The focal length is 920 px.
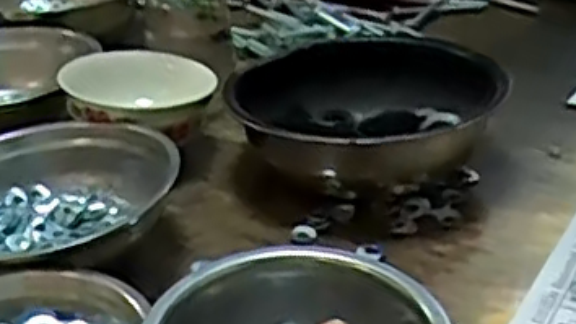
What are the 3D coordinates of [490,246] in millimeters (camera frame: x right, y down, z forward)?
(160, 67, 731)

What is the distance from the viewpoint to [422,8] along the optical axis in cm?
122.8

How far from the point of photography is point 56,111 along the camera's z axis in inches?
34.15

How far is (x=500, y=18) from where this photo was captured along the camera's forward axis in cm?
123.2

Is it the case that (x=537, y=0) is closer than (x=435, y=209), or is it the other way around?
(x=435, y=209)

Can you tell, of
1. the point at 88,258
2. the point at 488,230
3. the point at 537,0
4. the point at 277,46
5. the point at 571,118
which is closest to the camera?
the point at 88,258

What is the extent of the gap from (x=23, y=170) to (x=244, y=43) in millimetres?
392

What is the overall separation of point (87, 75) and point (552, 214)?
1.417ft

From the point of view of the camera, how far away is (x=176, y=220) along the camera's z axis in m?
0.776

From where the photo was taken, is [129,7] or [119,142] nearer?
[119,142]

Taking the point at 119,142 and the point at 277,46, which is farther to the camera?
the point at 277,46

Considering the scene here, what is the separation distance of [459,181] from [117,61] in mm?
341

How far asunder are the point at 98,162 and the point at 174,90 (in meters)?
0.123

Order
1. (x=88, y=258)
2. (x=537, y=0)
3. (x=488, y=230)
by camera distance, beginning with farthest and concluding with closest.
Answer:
(x=537, y=0) > (x=488, y=230) > (x=88, y=258)

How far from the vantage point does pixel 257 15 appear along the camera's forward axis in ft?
3.974

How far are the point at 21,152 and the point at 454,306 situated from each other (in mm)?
379

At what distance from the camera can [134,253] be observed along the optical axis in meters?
0.700

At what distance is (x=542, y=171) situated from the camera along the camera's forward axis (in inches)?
32.82

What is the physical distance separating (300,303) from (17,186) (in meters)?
0.315

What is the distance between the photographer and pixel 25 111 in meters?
0.874

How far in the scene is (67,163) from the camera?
797 millimetres

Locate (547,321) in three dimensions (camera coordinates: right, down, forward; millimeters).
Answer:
(176, 108, 626)

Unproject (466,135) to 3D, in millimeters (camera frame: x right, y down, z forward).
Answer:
(141, -20, 736)
